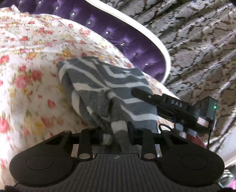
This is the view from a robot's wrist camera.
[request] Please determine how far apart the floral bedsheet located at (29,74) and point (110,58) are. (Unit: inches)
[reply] 12.9
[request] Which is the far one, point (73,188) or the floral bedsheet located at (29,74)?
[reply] floral bedsheet located at (29,74)
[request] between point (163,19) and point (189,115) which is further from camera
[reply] point (163,19)
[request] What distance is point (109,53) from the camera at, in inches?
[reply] 17.4
